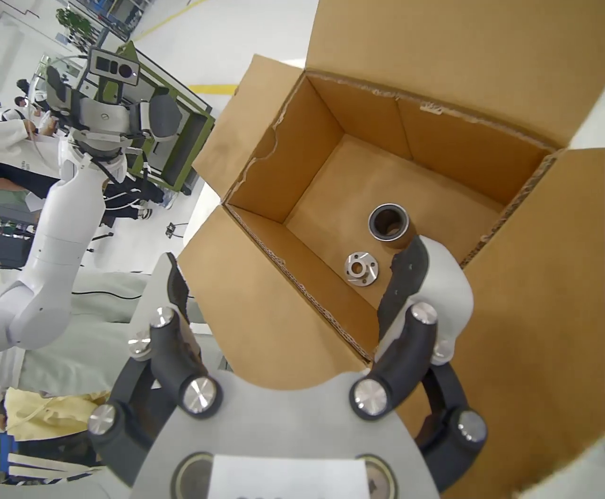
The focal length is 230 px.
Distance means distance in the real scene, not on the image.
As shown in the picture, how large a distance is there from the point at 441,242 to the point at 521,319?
0.607 ft

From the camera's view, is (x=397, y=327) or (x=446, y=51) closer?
(x=397, y=327)

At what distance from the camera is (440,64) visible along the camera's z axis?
18.2 centimetres

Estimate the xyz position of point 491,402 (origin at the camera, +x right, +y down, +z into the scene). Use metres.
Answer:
(0.138, 0.110, 0.142)

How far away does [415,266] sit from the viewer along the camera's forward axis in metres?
0.088

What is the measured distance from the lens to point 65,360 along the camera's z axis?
523mm

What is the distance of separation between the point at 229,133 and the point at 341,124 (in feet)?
0.640

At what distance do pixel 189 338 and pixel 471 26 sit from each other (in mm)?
288

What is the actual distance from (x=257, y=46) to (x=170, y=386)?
2.388 m

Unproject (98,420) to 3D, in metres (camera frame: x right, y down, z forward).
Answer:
(-0.057, 0.052, 0.061)

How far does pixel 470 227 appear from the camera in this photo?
0.292 meters

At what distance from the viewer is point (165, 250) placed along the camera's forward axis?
1942mm

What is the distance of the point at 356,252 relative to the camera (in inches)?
14.48

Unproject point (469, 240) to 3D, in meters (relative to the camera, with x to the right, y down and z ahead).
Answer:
(0.238, -0.004, 0.291)

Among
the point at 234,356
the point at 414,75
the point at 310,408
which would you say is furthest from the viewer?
the point at 234,356

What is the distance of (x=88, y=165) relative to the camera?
1.074 feet

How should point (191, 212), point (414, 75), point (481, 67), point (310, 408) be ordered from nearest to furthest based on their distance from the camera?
1. point (310, 408)
2. point (481, 67)
3. point (414, 75)
4. point (191, 212)

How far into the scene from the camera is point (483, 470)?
0.438 ft

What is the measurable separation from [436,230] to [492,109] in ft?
0.599

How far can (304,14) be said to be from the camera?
1535 millimetres

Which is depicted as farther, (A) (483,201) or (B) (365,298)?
(B) (365,298)

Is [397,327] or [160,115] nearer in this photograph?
[397,327]

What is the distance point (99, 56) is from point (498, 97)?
0.456 m
